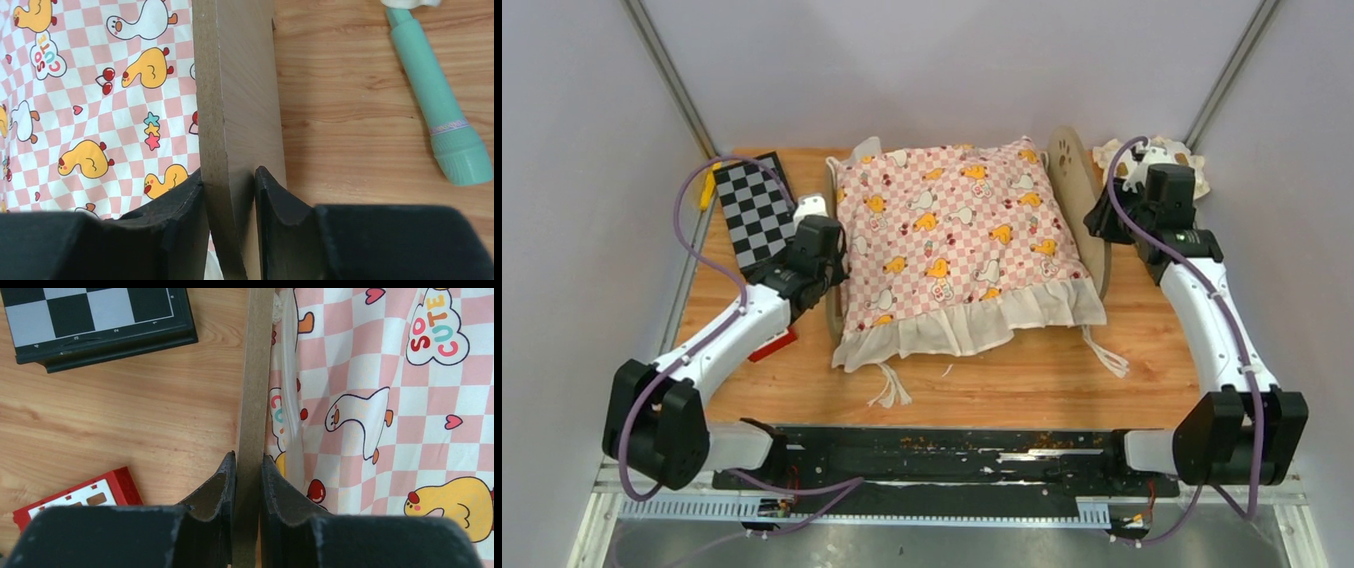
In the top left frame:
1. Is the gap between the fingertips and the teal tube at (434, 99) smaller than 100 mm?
no
